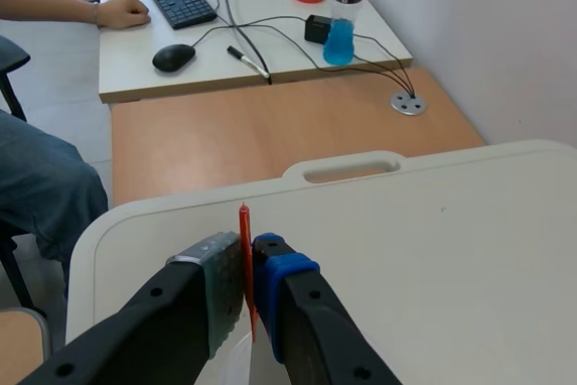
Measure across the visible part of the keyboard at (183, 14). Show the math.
Real size ≈ 12.4 cm
Edges: (164, 14), (215, 14)
Apparent size = 215 − 164 = 51 px
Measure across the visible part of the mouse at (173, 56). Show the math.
Real size ≈ 5.5 cm
Edges: (165, 46), (182, 66)
Apparent size = √((182 − 165)² + (66 − 46)²) = 26 px
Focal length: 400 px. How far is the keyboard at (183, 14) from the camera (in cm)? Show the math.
Distance = focal length × real size ÷ apparent size = 400 × 12.4 ÷ 51 = 97.3 cm
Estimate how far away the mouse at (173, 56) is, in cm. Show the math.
Distance = focal length × real size ÷ apparent size = 400 × 5.5 ÷ 26 = 84.6 cm
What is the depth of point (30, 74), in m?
1.89
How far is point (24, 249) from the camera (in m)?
1.35
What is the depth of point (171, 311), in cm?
8.6
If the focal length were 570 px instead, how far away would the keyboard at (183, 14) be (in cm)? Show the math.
Distance = focal length × real size ÷ apparent size = 570 × 12.4 ÷ 51 = 138.6 cm
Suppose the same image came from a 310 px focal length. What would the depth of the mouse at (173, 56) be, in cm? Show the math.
Distance = focal length × real size ÷ apparent size = 310 × 5.5 ÷ 26 = 65.6 cm
